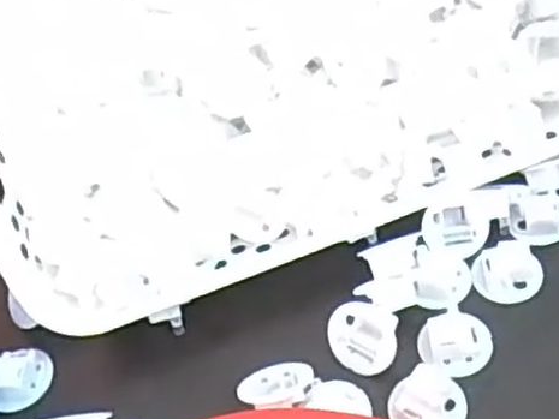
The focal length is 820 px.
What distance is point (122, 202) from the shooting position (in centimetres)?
39.8

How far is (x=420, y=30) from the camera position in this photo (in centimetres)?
40.6

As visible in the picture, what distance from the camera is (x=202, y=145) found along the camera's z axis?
0.406 meters

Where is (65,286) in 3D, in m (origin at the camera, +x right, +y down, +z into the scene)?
(-0.097, 0.035, 0.380)

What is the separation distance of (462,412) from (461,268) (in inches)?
2.99

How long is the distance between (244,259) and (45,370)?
0.110 metres

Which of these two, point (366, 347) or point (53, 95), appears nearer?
point (366, 347)

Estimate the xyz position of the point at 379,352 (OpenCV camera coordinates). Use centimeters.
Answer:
(4.5, 6.4, 36.5)

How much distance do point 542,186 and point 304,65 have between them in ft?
0.445

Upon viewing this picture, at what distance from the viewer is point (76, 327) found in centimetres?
38.0

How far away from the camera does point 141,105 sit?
41.0 cm

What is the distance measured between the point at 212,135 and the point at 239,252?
0.060m

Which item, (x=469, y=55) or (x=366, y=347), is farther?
(x=469, y=55)

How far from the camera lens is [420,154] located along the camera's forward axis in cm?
40.5

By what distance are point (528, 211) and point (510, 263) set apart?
3.2 cm

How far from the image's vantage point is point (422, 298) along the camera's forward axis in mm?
382

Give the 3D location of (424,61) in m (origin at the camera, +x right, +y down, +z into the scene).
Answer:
(0.073, -0.074, 0.406)

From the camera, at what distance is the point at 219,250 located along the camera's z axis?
40.1cm

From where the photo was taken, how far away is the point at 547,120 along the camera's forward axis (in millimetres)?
415

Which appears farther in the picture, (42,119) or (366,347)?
(42,119)

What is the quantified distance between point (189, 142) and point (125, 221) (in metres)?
0.050
